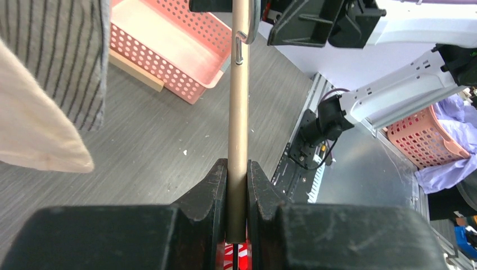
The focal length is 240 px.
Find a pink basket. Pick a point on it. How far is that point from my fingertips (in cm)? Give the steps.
Where the fingertips would meet: at (234, 165), depth ≈ 14.9 cm
Pink basket: at (418, 135), depth ≈ 83.0 cm
Forward = object depth − fingertip depth = 83.0 − 14.9 = 68.1 cm
Right of the fingertips ≈ 62.3 cm
Down from the fingertips ≈ -2.2 cm
Total distance = √(forward² + right² + down²) = √(68.1² + 62.3² + (-2.2)²) = 92.3 cm
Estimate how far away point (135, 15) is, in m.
0.565
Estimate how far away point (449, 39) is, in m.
0.372
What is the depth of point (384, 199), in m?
0.740
